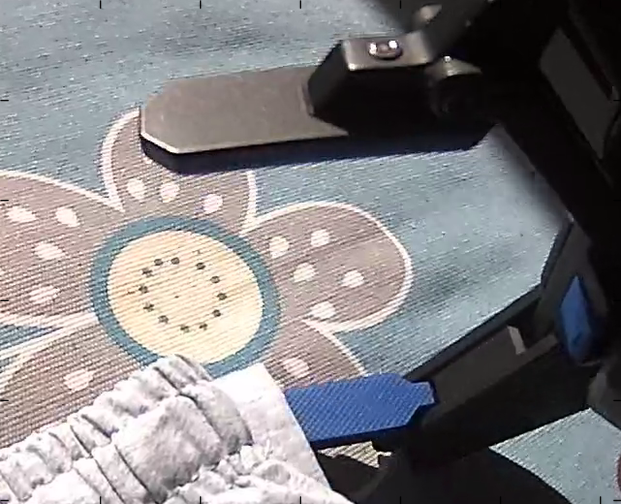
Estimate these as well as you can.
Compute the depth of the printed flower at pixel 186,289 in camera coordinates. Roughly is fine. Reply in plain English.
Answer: Its depth is about 23 cm.
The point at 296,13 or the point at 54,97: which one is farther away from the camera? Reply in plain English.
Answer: The point at 296,13 is farther.
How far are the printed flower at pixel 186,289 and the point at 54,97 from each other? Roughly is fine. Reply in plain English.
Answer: Estimated: 8 cm.
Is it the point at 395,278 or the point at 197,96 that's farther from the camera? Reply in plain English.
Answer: The point at 395,278 sits farther back.
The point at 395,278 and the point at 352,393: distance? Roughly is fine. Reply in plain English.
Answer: It comes to 8 cm.
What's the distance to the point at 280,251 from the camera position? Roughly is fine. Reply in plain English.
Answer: The point at 280,251 sits about 25 cm away.
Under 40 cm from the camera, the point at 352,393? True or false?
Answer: true
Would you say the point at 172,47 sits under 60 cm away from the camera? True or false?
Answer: true
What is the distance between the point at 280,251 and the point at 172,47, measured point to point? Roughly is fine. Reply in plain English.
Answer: Straight line: 10 cm.
